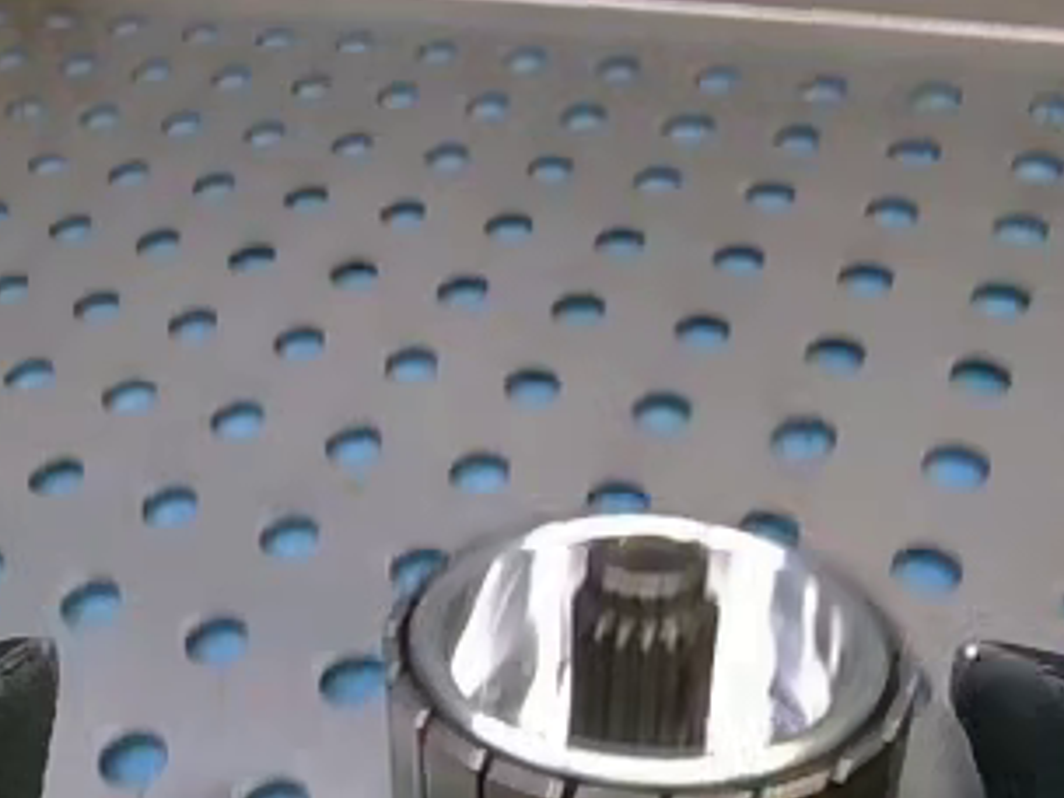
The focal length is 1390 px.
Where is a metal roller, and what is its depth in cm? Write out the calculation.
Location: (652, 778)
Edge pixels: (393, 784), (897, 784)
Span in pixels = 897 - 393 = 504 px
Real span ~ 3.3 cm
Distance from the camera = focal length * real span / span in pixels = 1390 * 3.3 / 504 = 9.1 cm
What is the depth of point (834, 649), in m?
0.091
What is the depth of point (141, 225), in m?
0.187
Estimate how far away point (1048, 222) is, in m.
0.162
